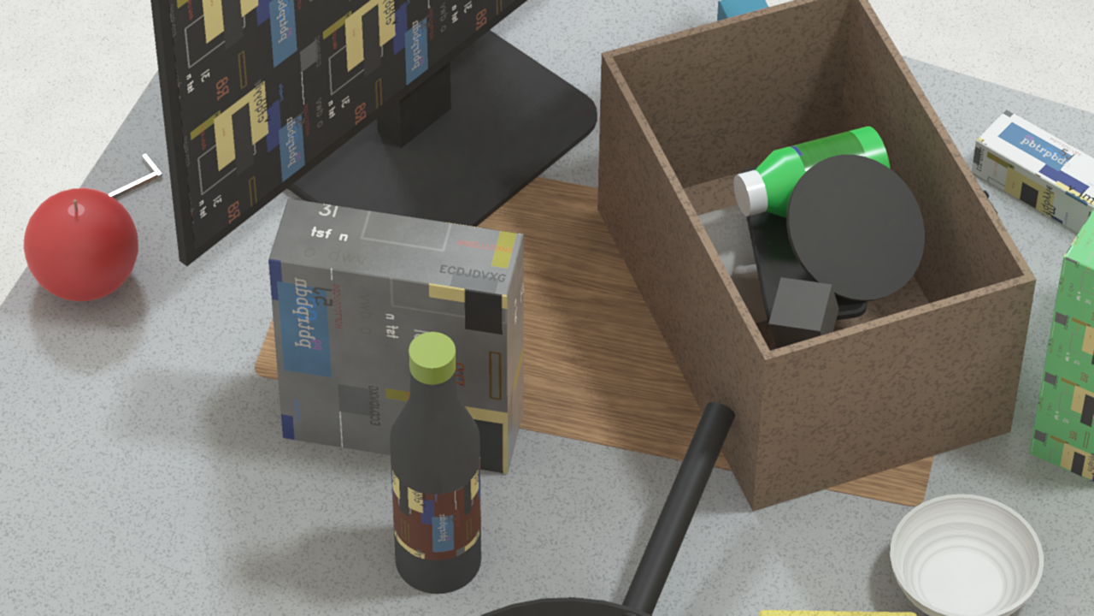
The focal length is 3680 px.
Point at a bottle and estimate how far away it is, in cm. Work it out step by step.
Pixel: (435, 475)
Edge pixels: (391, 463), (480, 462)
Apparent span = sqrt((480 - 391)^2 + (463 - 462)^2) = 89 px
Physical span ≈ 5.9 cm
Depth = focal length * physical span / apparent span = 3680 * 5.9 / 89 = 244.0 cm
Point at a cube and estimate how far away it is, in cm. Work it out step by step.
Pixel: (802, 311)
Edge pixels: (772, 311), (835, 320)
Apparent span = sqrt((835 - 772)^2 + (320 - 311)^2) = 64 px
Physical span ≈ 4.4 cm
Depth = focal length * physical span / apparent span = 3680 * 4.4 / 64 = 253.0 cm
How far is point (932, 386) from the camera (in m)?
2.552
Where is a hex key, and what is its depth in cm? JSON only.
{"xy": [140, 181], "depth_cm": 277.4}
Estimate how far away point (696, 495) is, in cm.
252.3
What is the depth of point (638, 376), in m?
2.663
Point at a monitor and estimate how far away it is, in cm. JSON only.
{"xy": [352, 109], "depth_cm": 268.2}
